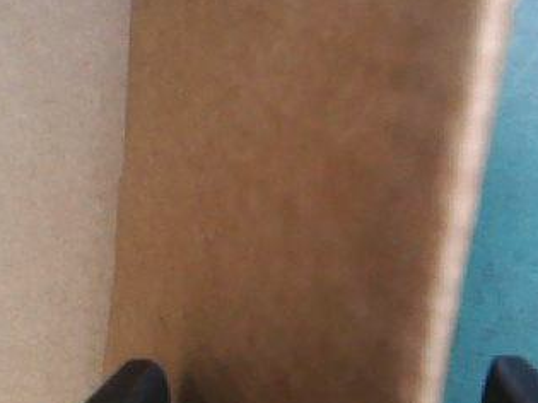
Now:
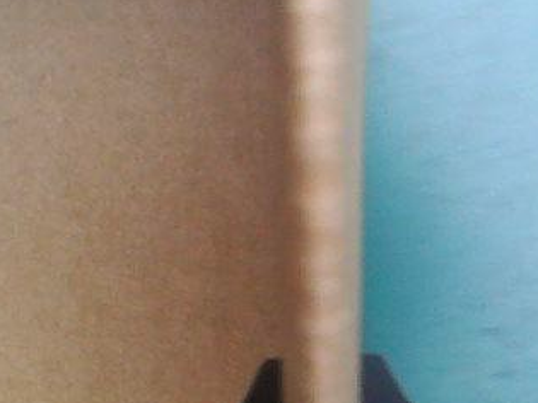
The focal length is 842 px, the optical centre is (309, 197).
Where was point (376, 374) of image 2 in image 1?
on the gripper
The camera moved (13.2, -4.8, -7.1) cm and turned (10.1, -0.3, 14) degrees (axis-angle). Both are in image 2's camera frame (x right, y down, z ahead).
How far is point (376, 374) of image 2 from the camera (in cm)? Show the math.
Same point in image 1: it moves with the camera, so can't triangulate
Depth: about 11.1 cm
